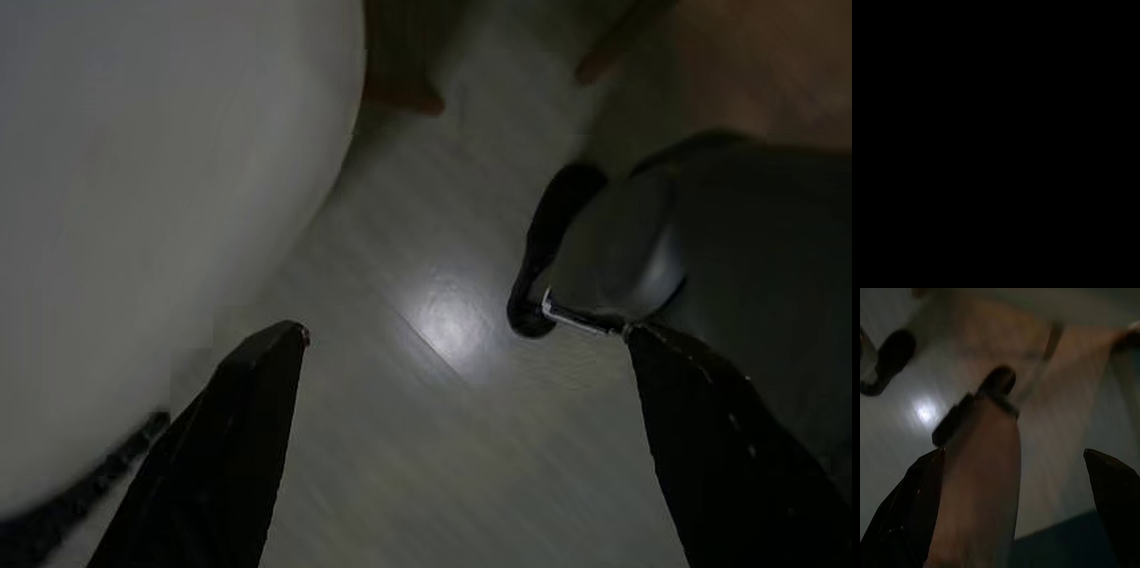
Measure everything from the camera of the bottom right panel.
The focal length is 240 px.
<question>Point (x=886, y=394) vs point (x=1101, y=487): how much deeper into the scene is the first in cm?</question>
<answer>Around 52.7 cm</answer>
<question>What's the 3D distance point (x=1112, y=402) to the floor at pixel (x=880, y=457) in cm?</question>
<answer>Around 67.5 cm</answer>
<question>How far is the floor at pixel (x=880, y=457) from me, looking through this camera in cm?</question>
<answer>Around 65.3 cm</answer>
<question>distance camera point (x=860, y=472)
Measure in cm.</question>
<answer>Around 65.8 cm</answer>
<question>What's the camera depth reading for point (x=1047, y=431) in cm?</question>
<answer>Around 67.5 cm</answer>
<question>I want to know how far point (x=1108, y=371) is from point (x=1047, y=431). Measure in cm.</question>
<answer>Around 23.8 cm</answer>
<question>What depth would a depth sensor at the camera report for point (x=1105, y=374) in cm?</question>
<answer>Around 65.6 cm</answer>
